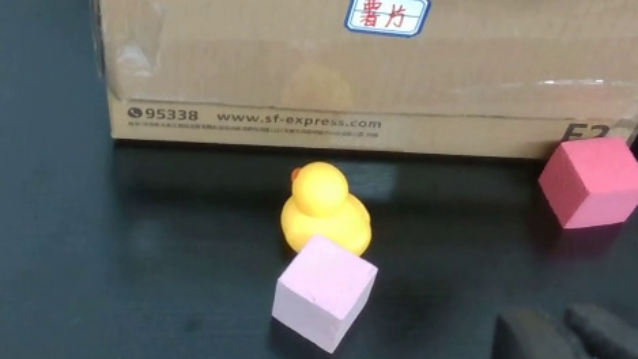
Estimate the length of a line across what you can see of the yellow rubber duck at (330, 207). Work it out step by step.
Actual size ≈ 4.5 cm
Endpoints: (284, 205), (367, 210)
Apparent size = √((367 − 284)² + (210 − 205)²) = 83 px
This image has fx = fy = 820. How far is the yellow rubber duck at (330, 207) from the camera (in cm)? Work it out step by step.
Distance = focal length × actual size / apparent size = 820 × 4.5 / 83 = 44.5 cm
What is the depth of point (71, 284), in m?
0.435
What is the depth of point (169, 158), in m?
0.496
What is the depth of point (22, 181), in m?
0.479
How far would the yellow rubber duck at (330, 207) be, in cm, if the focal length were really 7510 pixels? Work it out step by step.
Distance = focal length × actual size / apparent size = 7510 × 4.5 / 83 = 407.2 cm
